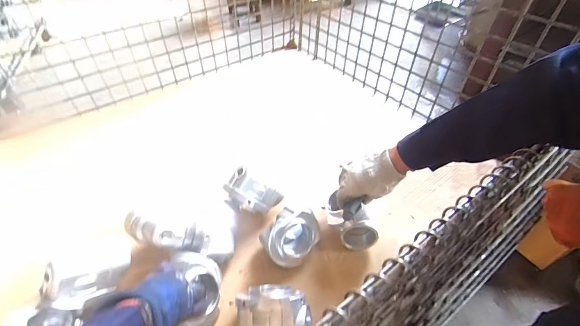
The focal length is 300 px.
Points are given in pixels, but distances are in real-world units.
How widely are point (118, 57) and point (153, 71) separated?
116mm

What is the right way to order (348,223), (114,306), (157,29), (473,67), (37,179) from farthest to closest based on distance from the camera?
(157,29) → (37,179) → (473,67) → (348,223) → (114,306)

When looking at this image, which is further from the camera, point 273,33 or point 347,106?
point 273,33

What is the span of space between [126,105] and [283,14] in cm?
71.3

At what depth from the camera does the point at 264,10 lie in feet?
3.874

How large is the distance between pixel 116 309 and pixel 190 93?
914 millimetres

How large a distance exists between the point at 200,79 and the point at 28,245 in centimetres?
74.6

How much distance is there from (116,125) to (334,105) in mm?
784

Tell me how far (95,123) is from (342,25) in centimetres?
91.6

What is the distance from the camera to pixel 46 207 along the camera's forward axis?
788 mm

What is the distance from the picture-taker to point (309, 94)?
1177mm

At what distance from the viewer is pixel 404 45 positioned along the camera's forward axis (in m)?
0.915

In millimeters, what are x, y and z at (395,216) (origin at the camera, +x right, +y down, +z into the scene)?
(242, 123, 688)

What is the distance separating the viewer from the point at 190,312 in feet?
1.405

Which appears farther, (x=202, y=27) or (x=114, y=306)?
(x=202, y=27)

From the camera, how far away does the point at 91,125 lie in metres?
1.001

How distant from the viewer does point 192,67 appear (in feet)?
3.674

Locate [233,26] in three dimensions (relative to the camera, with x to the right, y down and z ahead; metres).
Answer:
(-0.214, -0.518, 1.137)

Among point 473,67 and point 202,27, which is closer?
point 473,67

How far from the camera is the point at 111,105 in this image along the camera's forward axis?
1.015 metres

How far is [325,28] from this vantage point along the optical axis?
45.38 inches

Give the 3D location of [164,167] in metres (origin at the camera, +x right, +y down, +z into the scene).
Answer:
(-0.461, 0.017, 1.102)

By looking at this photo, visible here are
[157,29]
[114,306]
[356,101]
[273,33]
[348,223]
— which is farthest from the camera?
[273,33]
